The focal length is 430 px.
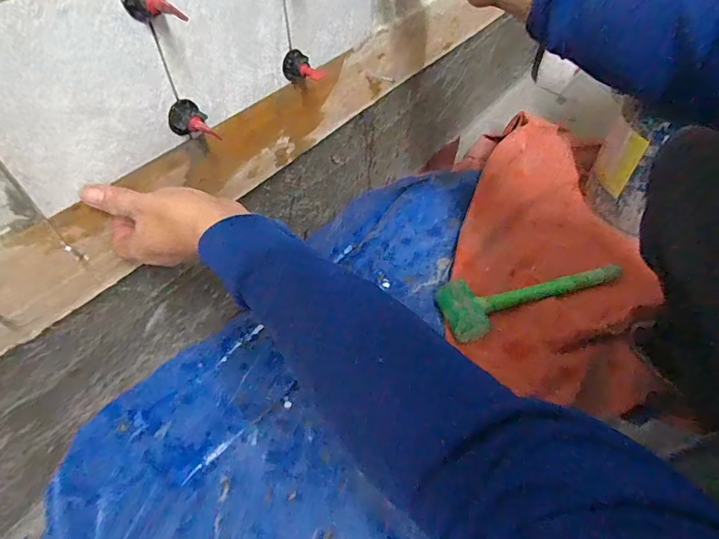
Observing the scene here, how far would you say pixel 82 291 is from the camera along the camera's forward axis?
426mm

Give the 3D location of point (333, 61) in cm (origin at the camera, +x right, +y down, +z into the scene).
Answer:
(-3.3, -26.5, 54.5)

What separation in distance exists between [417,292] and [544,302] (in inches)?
8.83

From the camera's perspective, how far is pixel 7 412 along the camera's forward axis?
1.480 ft

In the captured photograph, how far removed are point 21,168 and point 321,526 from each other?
0.52m

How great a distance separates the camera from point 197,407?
0.63m

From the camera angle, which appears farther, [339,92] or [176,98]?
[339,92]

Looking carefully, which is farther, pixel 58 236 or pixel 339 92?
pixel 339 92

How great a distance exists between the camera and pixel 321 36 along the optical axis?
50.6cm

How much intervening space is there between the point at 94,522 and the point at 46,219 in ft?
1.28

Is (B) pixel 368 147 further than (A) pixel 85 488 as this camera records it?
Yes

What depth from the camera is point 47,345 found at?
17.53 inches

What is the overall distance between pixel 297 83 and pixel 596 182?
0.70 m

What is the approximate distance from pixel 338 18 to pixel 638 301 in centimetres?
67.1

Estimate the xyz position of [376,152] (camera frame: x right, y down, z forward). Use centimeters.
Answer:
(3.1, -21.5, 78.5)

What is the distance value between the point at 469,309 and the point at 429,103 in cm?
42.6

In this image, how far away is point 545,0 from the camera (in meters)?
0.41

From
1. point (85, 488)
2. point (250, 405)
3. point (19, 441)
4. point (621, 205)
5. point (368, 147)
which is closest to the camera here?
point (19, 441)

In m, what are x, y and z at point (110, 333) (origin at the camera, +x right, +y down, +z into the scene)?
(-0.294, 0.075, 0.507)

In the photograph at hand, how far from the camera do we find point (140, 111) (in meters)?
0.38

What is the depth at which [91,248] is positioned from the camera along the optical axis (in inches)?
16.01

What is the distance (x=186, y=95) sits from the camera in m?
0.40

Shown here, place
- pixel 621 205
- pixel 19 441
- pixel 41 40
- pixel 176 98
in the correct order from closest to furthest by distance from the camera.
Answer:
pixel 41 40
pixel 176 98
pixel 19 441
pixel 621 205
